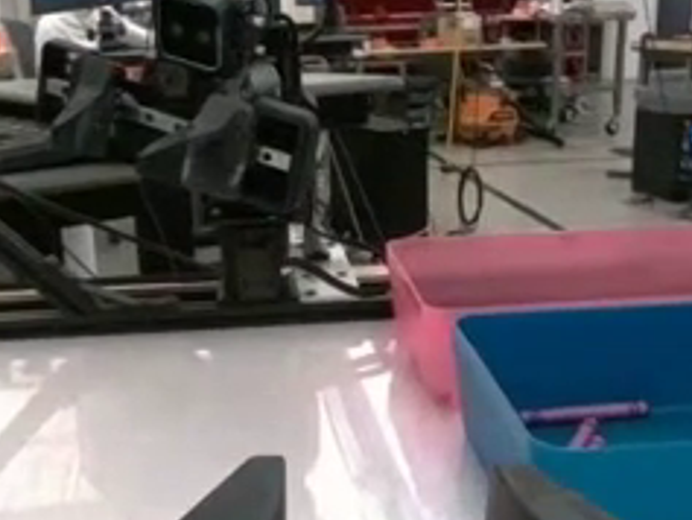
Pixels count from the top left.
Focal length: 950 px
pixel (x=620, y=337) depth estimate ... 0.654 m.
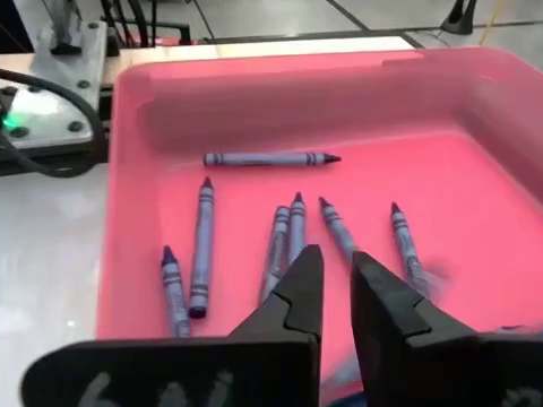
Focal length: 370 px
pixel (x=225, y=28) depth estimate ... 2.512 m.
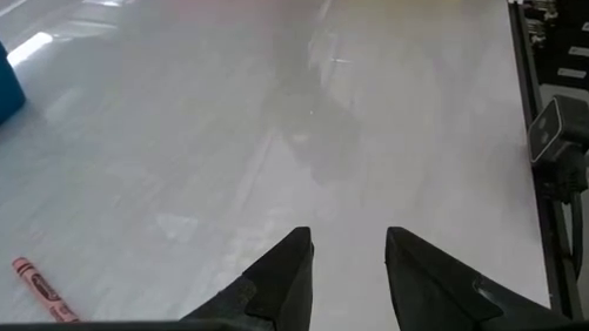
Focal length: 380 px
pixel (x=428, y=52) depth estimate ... 0.420 m.
